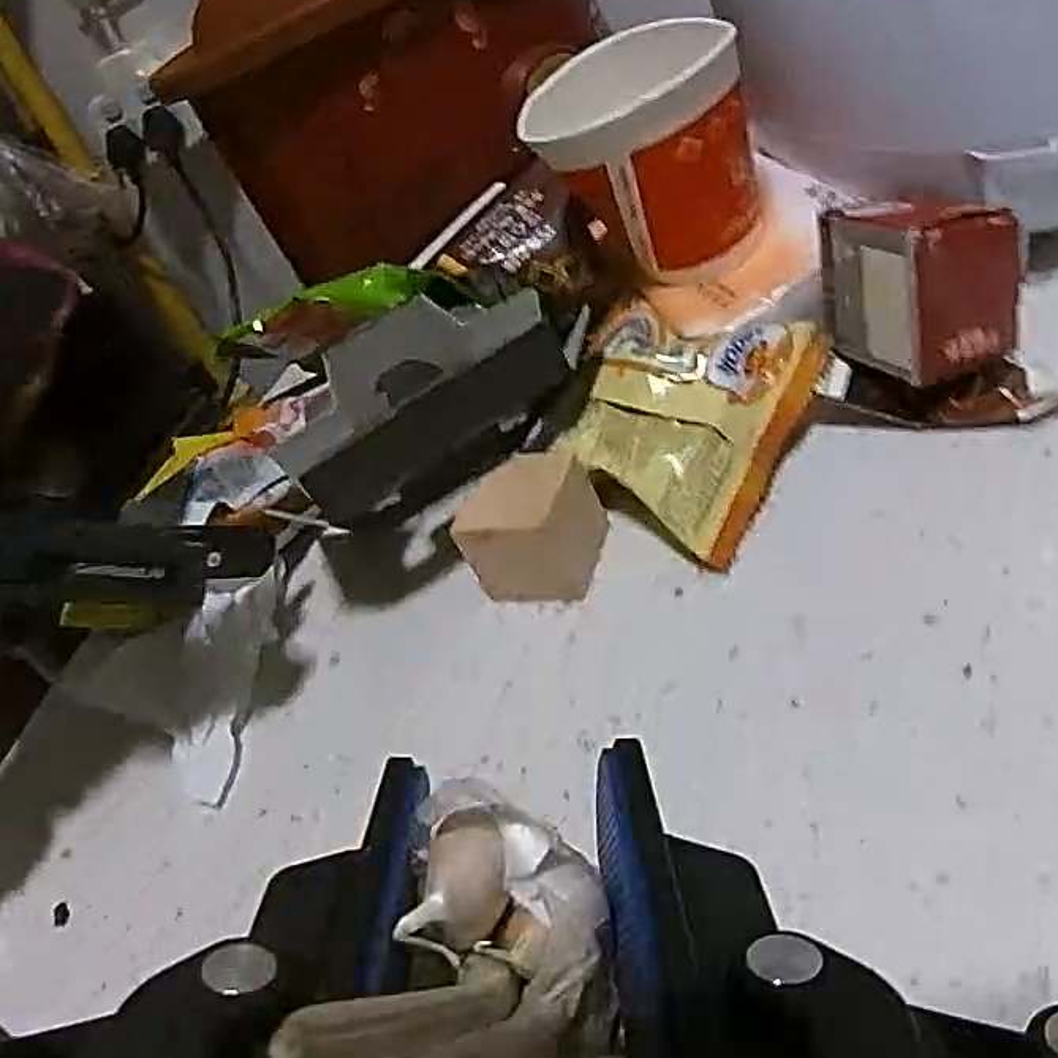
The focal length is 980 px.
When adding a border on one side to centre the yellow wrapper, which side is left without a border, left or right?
Left.

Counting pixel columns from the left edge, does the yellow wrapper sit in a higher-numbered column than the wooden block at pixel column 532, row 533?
Yes.

